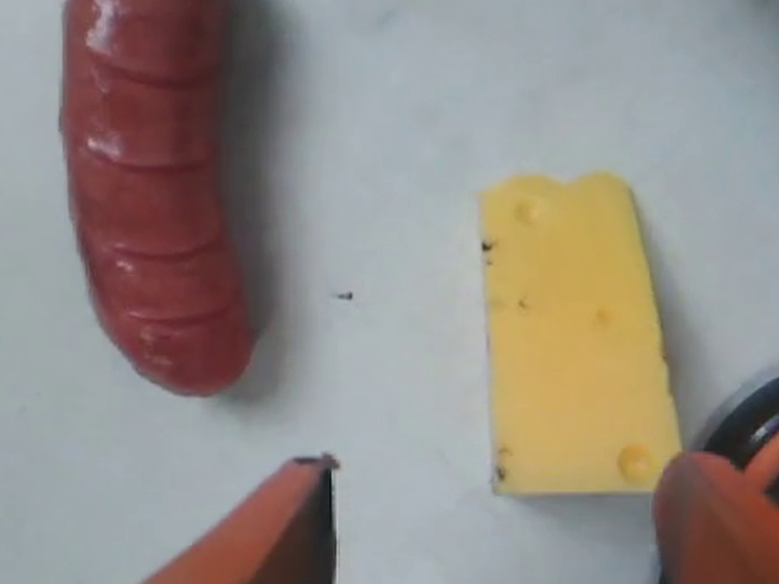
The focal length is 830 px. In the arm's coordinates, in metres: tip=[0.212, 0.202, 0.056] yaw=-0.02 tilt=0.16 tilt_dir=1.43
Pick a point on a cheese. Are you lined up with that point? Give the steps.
Cheese: pixel (584, 413)
Spot straight below the gripper: (503, 444)
Gap right in the picture ≈ 0.015 m
Gap up in the picture ≈ 0.004 m
Picture right, in the arm's axes = (cos(yaw), sin(yaw)) = (cos(-0.02), sin(-0.02)) = (1.000, -0.020)
Picture up, in the arm's axes = (-sin(yaw), cos(yaw)) = (0.020, 1.000)
Move = gap right · picture right + gap up · picture up = 0.015 · (1.000, -0.020) + 0.004 · (0.020, 1.000) = (0.015, 0.004) m
New position = tip + move = (0.212, 0.202) + (0.015, 0.004) = (0.227, 0.206) m
Length of the move = √(0.015² + 0.004²) = 0.016 m
Lined up (within 0.02 m)? 0.016 < 0.02, so yes
